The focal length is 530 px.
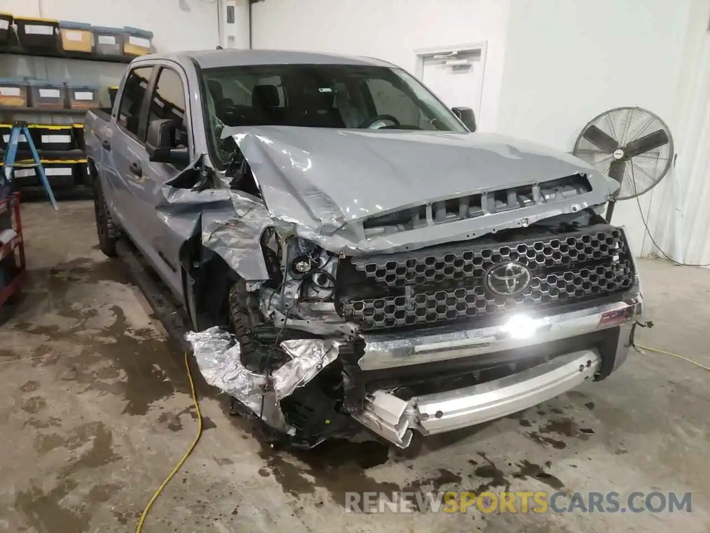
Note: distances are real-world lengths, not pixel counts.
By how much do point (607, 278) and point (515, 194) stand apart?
514 millimetres

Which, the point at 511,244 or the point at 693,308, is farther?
the point at 693,308

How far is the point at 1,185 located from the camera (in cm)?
391

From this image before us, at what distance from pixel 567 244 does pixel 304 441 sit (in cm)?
130

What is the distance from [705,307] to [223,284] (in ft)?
13.2

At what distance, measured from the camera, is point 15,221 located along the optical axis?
4016 millimetres

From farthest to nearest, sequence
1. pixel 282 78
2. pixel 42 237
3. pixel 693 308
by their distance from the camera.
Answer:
pixel 42 237 → pixel 693 308 → pixel 282 78

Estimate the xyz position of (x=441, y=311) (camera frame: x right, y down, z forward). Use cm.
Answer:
(31, 16, 192)

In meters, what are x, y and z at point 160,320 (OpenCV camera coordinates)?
(-1.25, 0.35, 3.43)

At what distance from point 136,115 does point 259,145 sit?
186 centimetres

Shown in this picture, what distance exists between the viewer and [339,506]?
2.06 meters

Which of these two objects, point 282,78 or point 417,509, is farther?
point 282,78

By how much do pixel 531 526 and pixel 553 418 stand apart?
810 millimetres

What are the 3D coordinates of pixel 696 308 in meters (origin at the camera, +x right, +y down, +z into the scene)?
(2.80, 0.34, 4.36)

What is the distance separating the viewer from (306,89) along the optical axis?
299 cm

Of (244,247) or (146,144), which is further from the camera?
(146,144)

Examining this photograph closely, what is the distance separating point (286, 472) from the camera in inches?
87.7

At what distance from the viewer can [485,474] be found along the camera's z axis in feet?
7.47

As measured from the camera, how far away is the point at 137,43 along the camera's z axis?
7.65 m

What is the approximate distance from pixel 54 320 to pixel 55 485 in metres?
1.84

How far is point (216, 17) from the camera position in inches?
340

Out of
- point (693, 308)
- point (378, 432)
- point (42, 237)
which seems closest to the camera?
point (378, 432)

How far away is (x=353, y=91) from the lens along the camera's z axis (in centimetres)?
314
